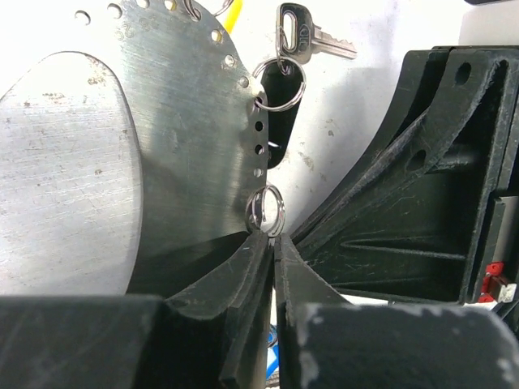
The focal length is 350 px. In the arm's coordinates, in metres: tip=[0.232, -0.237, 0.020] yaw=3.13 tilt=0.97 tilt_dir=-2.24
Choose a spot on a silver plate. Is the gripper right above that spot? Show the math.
Silver plate: at (186, 95)
Spot straight below the gripper: (255, 233)
Offset right in the picture ≈ -0.031 m
Offset up in the picture ≈ 0.057 m
Picture right, in the arm's axes = (cos(yaw), sin(yaw)) = (cos(3.13), sin(3.13)) = (-1.000, 0.012)
Picture up, in the arm's axes = (-sin(yaw), cos(yaw)) = (-0.012, -1.000)
Move = offset right × picture right + offset up × picture up = -0.031 × (-1.000, 0.012) + 0.057 × (-0.012, -1.000) = (0.030, -0.057) m
New position = tip + move = (0.232, -0.237) + (0.030, -0.057) = (0.262, -0.294) m
Distance to move = √(0.030² + (-0.057)²) = 0.064 m
Lined up (within 0.02 m)? 0.064 ≥ 0.02, so no
